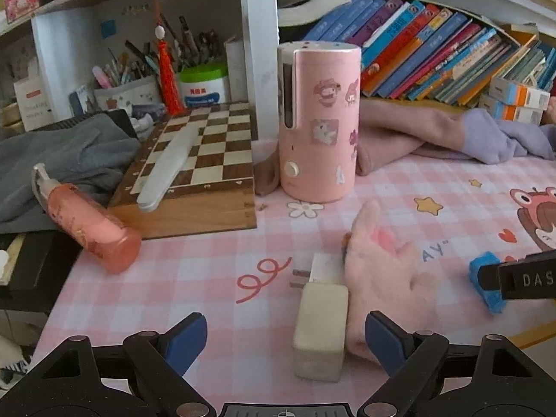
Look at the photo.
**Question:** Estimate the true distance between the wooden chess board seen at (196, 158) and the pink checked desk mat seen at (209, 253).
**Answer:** Roughly 11.3 cm

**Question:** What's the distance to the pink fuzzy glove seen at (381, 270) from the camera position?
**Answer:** Roughly 21.8 cm

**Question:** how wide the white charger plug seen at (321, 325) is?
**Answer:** Roughly 3.0 cm

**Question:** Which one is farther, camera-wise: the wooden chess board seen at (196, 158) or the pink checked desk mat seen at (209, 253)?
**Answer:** The wooden chess board

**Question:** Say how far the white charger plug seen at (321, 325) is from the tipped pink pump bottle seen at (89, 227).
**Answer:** Roughly 21.6 cm

